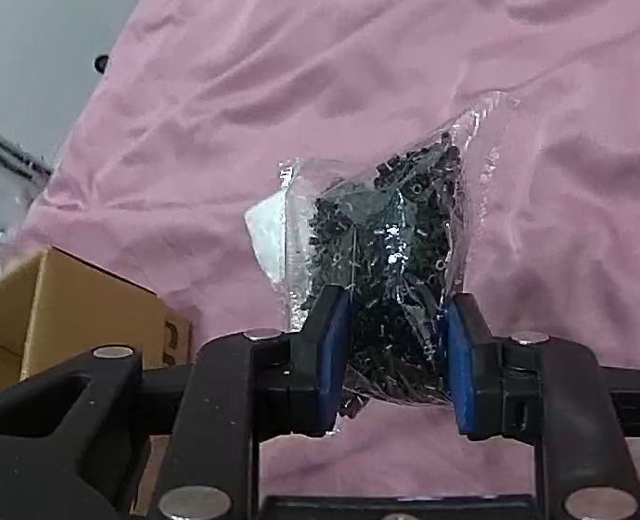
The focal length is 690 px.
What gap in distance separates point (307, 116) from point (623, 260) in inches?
7.93

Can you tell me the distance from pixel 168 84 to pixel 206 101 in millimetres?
63

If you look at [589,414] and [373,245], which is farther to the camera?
[373,245]

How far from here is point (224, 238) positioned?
0.377 m

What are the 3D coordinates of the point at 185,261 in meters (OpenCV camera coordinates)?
(-0.078, 0.002, 0.395)

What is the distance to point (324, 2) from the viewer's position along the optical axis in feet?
1.296

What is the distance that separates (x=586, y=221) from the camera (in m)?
0.233

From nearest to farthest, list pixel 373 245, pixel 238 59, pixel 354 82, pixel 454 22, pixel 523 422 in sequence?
pixel 523 422, pixel 373 245, pixel 454 22, pixel 354 82, pixel 238 59

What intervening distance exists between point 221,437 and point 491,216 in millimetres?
208

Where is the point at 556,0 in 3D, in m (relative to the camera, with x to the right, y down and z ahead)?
(0.105, -0.114, 0.279)

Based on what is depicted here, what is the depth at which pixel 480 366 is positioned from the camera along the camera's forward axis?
3.95 inches

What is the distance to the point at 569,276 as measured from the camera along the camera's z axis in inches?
9.08

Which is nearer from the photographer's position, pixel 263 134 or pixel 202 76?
pixel 263 134

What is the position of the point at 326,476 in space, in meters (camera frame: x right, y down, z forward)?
(0.001, 0.088, 0.272)

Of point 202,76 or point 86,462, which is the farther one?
point 202,76

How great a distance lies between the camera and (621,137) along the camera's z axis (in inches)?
9.08

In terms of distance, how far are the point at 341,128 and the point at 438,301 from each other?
0.226m

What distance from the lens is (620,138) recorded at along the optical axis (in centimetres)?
23.1

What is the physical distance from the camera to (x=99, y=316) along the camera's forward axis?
325 mm

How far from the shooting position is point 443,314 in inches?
5.15

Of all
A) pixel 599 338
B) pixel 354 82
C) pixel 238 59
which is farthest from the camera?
pixel 238 59

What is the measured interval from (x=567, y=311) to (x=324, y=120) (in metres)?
0.181

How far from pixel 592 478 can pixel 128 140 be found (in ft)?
1.562
